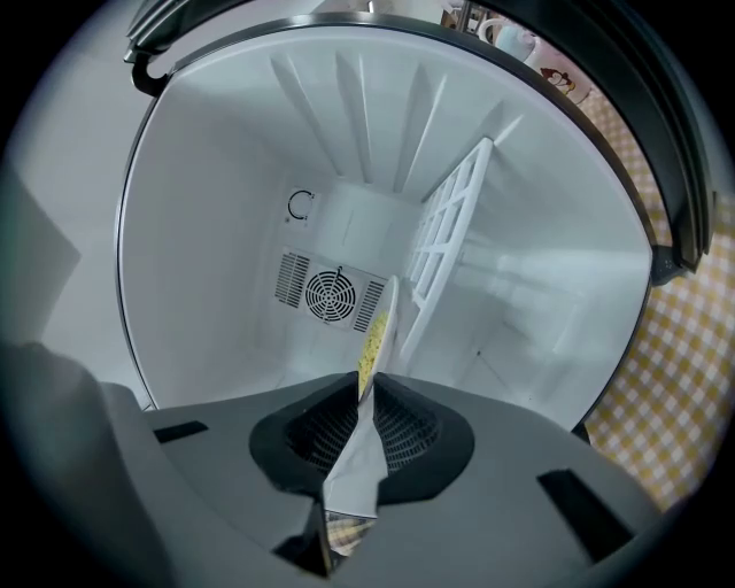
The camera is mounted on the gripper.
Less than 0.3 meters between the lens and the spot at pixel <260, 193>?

Yep

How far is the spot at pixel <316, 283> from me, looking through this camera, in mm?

Approx. 264 millimeters

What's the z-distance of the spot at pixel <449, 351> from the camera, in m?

Approx. 0.276 meters

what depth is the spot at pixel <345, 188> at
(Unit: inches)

Approx. 9.0 inches

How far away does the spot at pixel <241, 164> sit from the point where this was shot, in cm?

Approx. 14.6 centimeters

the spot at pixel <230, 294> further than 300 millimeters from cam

Nope

